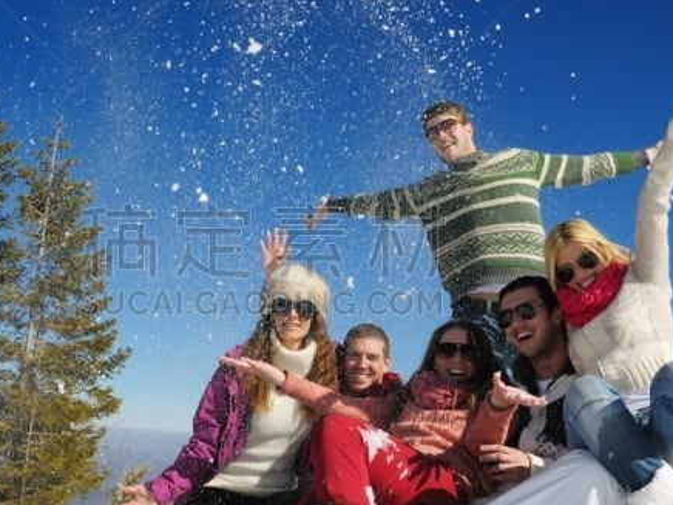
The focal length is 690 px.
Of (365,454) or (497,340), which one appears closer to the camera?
(365,454)

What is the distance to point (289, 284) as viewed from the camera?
3.70m

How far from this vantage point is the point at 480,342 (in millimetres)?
3433

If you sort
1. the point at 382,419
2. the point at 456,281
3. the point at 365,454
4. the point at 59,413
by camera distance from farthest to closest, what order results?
the point at 59,413 > the point at 456,281 > the point at 382,419 > the point at 365,454

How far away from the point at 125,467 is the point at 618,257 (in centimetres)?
1569

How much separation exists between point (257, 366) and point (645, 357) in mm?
1679

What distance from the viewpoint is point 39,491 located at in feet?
47.9

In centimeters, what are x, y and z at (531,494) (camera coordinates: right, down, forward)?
(74, 93, 275)

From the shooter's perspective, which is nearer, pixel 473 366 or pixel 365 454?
pixel 365 454

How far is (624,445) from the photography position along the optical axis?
9.00ft

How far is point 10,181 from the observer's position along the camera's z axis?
1770 cm

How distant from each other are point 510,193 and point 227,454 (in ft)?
7.61

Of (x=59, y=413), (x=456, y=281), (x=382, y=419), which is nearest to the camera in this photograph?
(x=382, y=419)

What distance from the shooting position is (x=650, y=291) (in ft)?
10.4

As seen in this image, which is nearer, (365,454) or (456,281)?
(365,454)

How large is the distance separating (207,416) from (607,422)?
1783 mm

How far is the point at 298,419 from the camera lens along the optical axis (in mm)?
3347

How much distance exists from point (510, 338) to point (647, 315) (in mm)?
592

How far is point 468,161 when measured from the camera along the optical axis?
14.7 ft

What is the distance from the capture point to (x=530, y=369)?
341 cm

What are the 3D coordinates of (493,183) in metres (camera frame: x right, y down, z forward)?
(0.94, -0.42, 4.36)

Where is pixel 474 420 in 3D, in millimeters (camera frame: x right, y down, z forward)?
(606, 752, 3160)

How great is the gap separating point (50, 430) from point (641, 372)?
1519 cm
